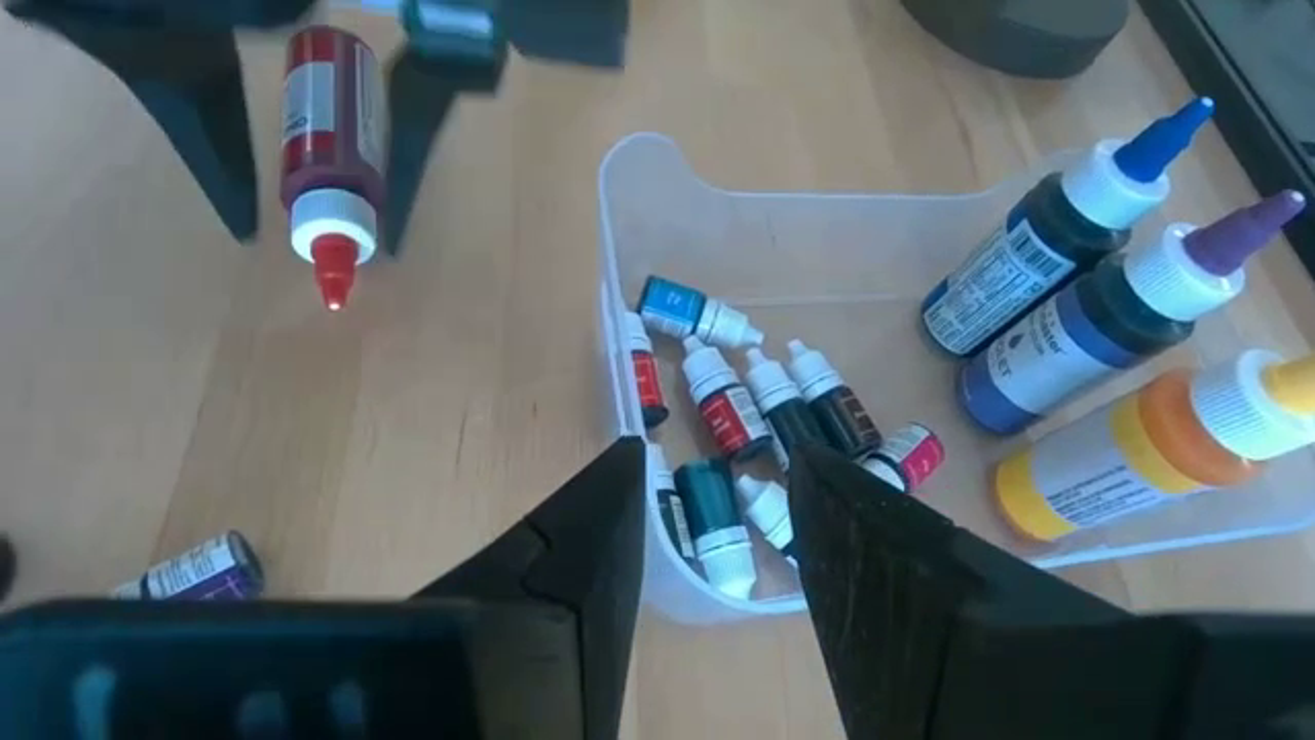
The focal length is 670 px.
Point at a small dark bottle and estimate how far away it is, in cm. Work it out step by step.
Location: (837, 410)
Opposite edges: (790, 341), (864, 452)
Size in pixels = √((864 − 790)² + (452 − 341)²) = 133 px
Actual size ≈ 5.1 cm
Depth = focal length × actual size / size in pixels = 670 × 5.1 / 133 = 25.7 cm
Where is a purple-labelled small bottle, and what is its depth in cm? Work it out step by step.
Location: (1131, 307)
Opposite edges: (1110, 260), (1160, 351)
Size in pixels = √((1160 − 1110)² + (351 − 260)²) = 104 px
Actual size ≈ 3.4 cm
Depth = focal length × actual size / size in pixels = 670 × 3.4 / 104 = 21.9 cm
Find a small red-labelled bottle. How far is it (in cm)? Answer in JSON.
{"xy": [335, 124], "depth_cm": 23.9}
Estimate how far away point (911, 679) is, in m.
0.07
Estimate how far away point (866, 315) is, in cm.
28.8
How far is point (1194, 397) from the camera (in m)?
0.18
